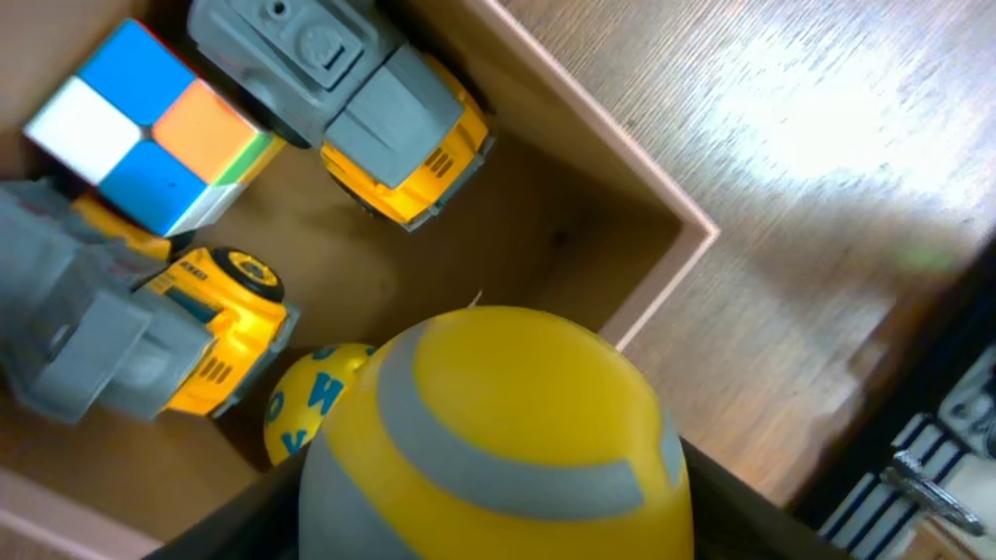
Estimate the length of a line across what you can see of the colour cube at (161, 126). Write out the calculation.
Physical size ≈ 5.0 cm
Edge pixels: (103, 197), (200, 79)
Size in pixels = √((200 − 103)² + (197 − 79)²) = 153 px
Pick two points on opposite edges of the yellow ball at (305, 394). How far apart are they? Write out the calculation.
Physical size ≈ 4.9 cm
Edge pixels: (266, 448), (344, 343)
Size in pixels = √((344 − 266)² + (448 − 343)²) = 131 px
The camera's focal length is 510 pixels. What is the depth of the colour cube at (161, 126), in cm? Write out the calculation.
Distance = focal length × physical size ÷ size in pixels = 510 × 5.0 ÷ 153 = 16.7 cm
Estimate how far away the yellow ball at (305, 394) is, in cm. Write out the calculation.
Distance = focal length × physical size ÷ size in pixels = 510 × 4.9 ÷ 131 = 19.1 cm
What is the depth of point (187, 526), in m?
0.16
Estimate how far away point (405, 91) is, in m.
0.16
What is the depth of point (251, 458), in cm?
20.9
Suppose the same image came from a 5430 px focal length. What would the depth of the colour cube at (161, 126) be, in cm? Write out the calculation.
Distance = focal length × physical size ÷ size in pixels = 5430 × 5.0 ÷ 153 = 177.5 cm
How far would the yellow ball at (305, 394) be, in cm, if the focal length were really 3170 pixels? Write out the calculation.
Distance = focal length × physical size ÷ size in pixels = 3170 × 4.9 ÷ 131 = 118.6 cm
